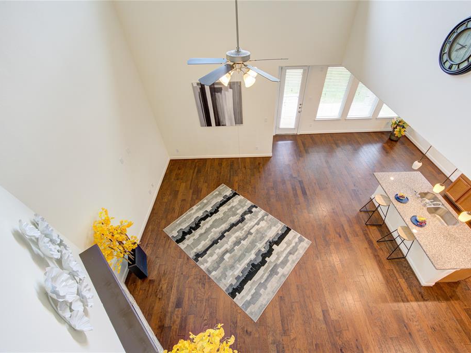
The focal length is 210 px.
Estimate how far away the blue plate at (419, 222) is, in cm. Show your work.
Edges: (410, 219), (426, 223)
Physical size ~ 27.4 cm
Size in pixels = sqrt((426 - 410)**2 + (223 - 219)**2) = 16 px
Distance = focal length * physical size / size in pixels = 210 * 27.4 / 16 = 359.6 cm
